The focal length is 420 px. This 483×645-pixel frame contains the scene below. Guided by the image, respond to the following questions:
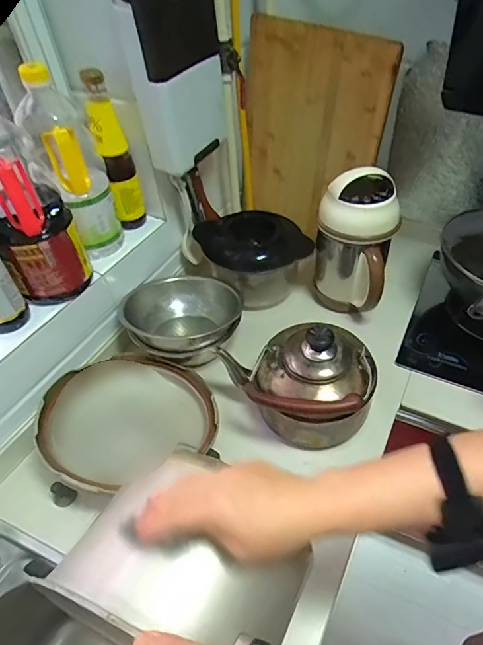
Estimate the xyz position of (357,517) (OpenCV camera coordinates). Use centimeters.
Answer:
(9.7, 16.2, 32.4)

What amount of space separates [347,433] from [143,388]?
0.351 metres

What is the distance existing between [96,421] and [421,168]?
95.6 centimetres

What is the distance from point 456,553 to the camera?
32.8 centimetres

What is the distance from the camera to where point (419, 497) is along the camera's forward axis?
0.310 m

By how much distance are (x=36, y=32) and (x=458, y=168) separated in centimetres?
89.8

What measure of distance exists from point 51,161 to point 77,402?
0.375m

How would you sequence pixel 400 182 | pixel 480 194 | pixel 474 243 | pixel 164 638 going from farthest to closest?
pixel 400 182 → pixel 480 194 → pixel 474 243 → pixel 164 638

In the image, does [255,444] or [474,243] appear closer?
[255,444]

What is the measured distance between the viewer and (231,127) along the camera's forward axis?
94.5cm

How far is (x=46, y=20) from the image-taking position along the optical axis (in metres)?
0.732

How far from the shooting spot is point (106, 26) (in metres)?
0.705

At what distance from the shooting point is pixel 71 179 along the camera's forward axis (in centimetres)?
73.1

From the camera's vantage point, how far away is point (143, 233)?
91.5 centimetres

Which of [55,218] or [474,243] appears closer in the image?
[55,218]

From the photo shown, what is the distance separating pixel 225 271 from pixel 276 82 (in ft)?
1.497

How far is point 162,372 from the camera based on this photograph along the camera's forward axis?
80.2 centimetres

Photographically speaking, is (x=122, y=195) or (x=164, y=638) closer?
(x=164, y=638)

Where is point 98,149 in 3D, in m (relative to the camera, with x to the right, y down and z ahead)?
(-0.236, -0.291, 0.777)

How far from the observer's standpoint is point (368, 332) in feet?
2.977

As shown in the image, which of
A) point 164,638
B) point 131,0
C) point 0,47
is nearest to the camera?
point 164,638

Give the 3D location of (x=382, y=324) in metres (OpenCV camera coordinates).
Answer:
(0.323, 0.007, 0.910)

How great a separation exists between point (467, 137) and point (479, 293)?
419mm
